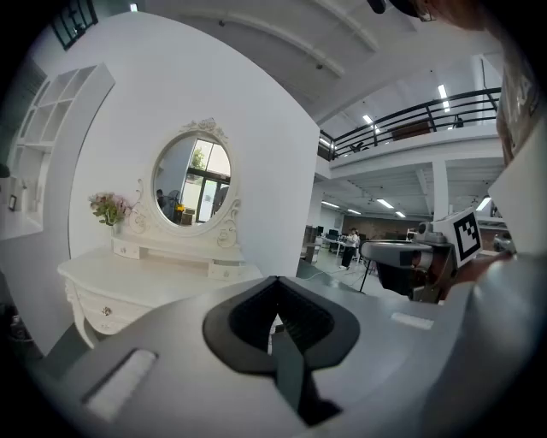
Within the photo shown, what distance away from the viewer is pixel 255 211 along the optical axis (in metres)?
0.852

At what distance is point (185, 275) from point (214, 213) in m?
0.369

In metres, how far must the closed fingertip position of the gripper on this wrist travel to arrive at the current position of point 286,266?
0.958

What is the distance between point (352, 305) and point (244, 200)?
31.90 inches

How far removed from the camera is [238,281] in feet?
1.915

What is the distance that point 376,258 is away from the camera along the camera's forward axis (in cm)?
15.4

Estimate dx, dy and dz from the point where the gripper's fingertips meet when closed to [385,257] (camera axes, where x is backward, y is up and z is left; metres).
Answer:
(-0.035, -0.003, -0.144)

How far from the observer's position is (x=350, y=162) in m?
2.709

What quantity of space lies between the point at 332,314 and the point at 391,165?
299.3 cm

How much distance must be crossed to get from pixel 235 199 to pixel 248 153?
329mm

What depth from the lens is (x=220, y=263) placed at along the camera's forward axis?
612 millimetres

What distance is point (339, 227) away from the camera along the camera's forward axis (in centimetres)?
543.5

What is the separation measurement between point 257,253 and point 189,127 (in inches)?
35.70

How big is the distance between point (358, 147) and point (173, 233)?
4054mm

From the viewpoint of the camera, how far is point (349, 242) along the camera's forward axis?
5208mm

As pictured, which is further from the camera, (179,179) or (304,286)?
(179,179)

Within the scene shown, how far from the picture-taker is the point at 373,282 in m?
2.891

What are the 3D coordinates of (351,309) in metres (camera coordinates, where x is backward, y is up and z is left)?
(-0.051, -0.046, -0.038)

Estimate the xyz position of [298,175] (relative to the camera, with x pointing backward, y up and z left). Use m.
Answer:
(-0.990, 0.327, -0.178)

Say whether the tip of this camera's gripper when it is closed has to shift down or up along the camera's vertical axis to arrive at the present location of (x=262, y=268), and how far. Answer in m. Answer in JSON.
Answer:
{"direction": "down", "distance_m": 0.322}

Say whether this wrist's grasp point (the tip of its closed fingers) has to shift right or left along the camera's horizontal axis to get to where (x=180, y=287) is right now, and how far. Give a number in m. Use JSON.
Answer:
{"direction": "left", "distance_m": 0.381}

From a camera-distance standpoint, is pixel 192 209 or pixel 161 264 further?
pixel 192 209

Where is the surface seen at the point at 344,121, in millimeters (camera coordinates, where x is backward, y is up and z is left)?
(-3923, 3620, -2577)

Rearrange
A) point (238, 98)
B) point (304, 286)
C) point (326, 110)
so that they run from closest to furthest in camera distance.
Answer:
point (304, 286)
point (238, 98)
point (326, 110)

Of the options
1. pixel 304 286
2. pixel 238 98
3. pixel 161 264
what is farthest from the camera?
pixel 238 98

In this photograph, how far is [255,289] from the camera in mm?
82

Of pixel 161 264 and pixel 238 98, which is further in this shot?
pixel 238 98
